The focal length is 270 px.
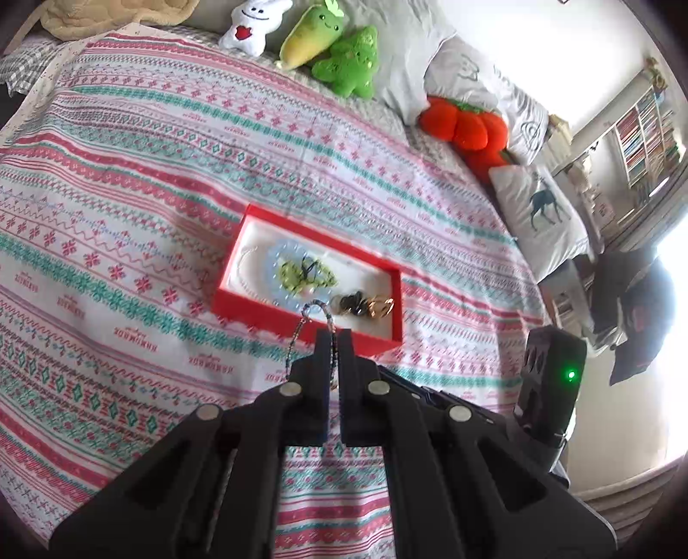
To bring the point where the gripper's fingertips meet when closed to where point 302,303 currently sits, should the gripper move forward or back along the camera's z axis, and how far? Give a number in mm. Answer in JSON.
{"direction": "forward", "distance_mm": 102}

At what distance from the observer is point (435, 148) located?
2.265 feet

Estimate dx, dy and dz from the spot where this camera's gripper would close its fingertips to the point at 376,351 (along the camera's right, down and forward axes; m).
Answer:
(0.046, 0.050, 0.137)

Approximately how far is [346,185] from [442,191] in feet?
0.800

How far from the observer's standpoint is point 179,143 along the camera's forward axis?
0.823 feet

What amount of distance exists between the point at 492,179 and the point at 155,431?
3.205 feet

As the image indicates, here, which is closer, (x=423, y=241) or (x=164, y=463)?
(x=164, y=463)

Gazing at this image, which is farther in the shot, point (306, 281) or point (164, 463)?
point (306, 281)

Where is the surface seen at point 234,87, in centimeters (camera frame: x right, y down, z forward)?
(-15.8, -29.6, 33.3)

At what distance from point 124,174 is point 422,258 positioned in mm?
434

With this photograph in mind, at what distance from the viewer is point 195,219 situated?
246mm

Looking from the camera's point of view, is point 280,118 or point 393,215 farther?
point 393,215

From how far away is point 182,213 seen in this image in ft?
0.785

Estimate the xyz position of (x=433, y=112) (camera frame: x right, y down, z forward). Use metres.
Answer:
(0.320, -0.505, 0.688)

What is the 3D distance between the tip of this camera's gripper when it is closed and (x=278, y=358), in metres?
0.123

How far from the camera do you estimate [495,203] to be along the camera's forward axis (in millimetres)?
731

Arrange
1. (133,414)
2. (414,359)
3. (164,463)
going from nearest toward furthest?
(164,463) → (133,414) → (414,359)

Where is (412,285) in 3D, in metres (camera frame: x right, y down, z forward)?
(0.115, 0.021, 0.367)

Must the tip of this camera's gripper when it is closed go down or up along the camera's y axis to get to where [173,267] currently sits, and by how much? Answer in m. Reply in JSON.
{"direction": "up", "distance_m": 0.038}

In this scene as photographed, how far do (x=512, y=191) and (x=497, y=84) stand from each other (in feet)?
1.564

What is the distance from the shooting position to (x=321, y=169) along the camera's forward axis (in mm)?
370

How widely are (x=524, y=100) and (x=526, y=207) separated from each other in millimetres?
591

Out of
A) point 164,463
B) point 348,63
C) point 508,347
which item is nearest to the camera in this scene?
point 164,463

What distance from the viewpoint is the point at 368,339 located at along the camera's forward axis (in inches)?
9.27

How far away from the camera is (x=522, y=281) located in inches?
19.01

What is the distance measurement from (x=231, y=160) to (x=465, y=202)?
462mm

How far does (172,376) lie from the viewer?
0.176 meters
